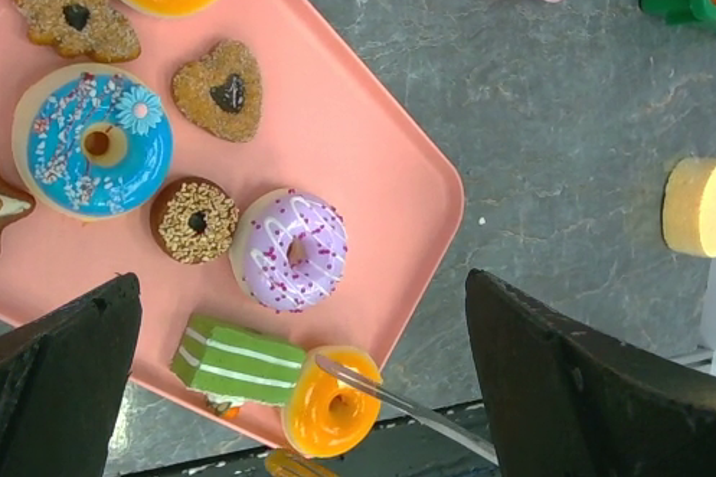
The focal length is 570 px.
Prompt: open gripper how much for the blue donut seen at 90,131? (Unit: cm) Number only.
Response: 6.5

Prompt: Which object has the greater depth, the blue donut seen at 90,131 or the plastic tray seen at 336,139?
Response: plastic tray

